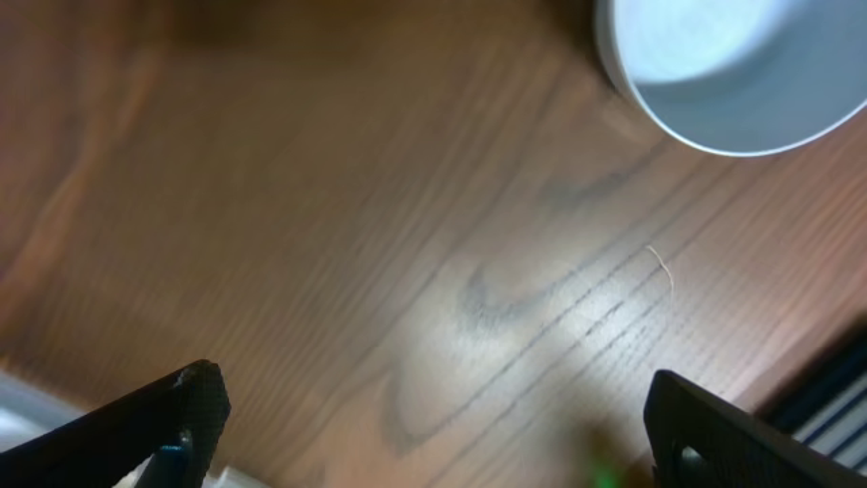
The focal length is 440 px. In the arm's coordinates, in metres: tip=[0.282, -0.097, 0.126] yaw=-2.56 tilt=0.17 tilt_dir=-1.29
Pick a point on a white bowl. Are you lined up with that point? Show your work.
White bowl: pixel (741, 69)
Where the gripper would land: (417, 238)
Offset right in the picture ≈ 0.150 m
Offset up in the picture ≈ 0.083 m
Picture right, in the arm's axes = (cos(yaw), sin(yaw)) = (cos(-2.56), sin(-2.56)) = (-0.836, -0.549)
Picture up, in the arm's axes = (-sin(yaw), cos(yaw)) = (0.549, -0.836)
Move = offset right · picture right + offset up · picture up = 0.150 · (-0.836, -0.549) + 0.083 · (0.549, -0.836) = (-0.080, -0.152) m
Goal = tip + move = (0.282, -0.097) + (-0.080, -0.152) = (0.202, -0.249) m
Distance to move = √((-0.080)² + (-0.152)²) = 0.172 m
Lined up (within 0.02 m)? 0.172 ≥ 0.02, so no
